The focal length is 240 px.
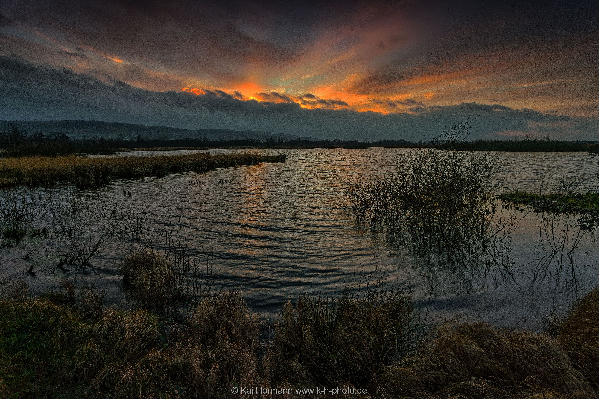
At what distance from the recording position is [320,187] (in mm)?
25719

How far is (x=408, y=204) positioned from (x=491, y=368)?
438 inches

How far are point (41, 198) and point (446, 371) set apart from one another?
83.9 feet

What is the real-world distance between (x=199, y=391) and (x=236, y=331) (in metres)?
1.42

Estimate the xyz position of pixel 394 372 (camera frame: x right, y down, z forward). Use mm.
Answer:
(1338, 2451, 3404)

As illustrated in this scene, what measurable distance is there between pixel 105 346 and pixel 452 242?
1078cm

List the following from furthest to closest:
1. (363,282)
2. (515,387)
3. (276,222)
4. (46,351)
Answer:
(276,222), (363,282), (46,351), (515,387)

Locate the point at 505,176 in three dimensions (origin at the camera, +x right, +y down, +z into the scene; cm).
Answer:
(2810, -319, 3281)

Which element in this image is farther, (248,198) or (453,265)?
(248,198)

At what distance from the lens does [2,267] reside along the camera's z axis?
25.8 feet

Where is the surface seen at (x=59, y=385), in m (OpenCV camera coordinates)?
(-3.00, 2.33, 3.00)

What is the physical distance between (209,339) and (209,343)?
0.45ft

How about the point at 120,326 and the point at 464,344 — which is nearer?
the point at 464,344

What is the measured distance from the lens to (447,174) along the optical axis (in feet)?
36.5

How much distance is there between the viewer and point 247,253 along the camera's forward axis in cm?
975

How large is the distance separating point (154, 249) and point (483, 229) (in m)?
14.1

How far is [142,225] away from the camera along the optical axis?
41.2ft

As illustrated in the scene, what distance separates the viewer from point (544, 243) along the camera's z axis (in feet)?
34.2

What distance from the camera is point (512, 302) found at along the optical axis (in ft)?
20.7

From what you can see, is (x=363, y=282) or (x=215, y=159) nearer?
(x=363, y=282)

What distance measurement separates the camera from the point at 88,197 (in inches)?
664

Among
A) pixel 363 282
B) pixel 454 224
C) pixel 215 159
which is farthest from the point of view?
pixel 215 159

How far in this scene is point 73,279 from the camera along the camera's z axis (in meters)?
7.40
